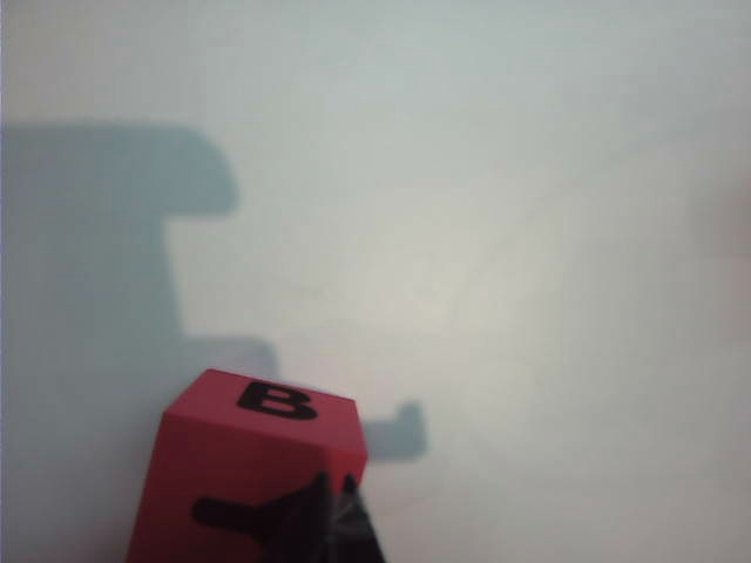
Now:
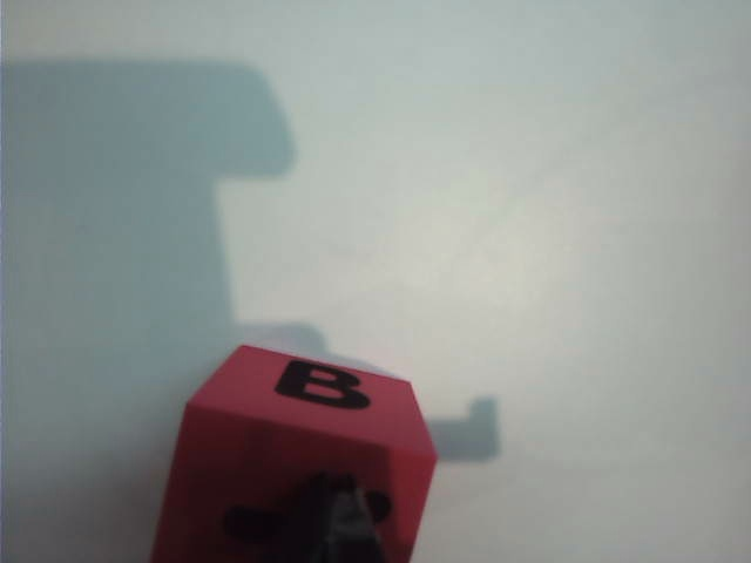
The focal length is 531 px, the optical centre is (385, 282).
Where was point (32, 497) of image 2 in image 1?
[13, 508]
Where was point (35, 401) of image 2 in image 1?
[21, 419]
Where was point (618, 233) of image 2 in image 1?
[521, 274]
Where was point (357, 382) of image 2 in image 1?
[307, 399]
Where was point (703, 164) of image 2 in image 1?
[585, 220]
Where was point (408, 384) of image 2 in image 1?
[353, 401]
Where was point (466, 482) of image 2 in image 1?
[401, 487]
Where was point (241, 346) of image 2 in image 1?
[207, 369]
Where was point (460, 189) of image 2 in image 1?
[394, 238]
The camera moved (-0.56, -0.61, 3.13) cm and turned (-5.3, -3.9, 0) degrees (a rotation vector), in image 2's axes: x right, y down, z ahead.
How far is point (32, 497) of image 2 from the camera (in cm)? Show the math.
In image 1: (13, 508)
Lens distortion: small
With the camera's turn undone = (13, 508) rotated by (5.3, 3.9, 0) degrees = (75, 444)
Parallax in y = 444 − 497 = -53 px
Pixels from centre = 444 − 282 = 162 px
Depth = (focal length × move down − pixels from centre × move ahead) ÷ parallax = (531 × (-0.61) − 162 × 3.13) ÷ (-53) = (-323.91 − 507.06) ÷ (-53) = -830.97 ÷ (-53) = 15.7 cm
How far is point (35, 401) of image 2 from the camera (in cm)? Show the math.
In image 1: (21, 419)
Lens distortion: small
With the camera's turn undone = (21, 419) rotated by (5.3, 3.9, 0) degrees = (78, 363)
Parallax in x = 78 − 35 = 43 px
Pixels from centre = 78 − 385 = -307 px
Depth = (focal length × move right − pixels from centre × move ahead) ÷ parallax = (531 × (-0.56) − (-307) × 3.13) ÷ 43 = (-297.36 − (-960.91)) ÷ 43 = 663.55 ÷ 43 = 15.4 cm
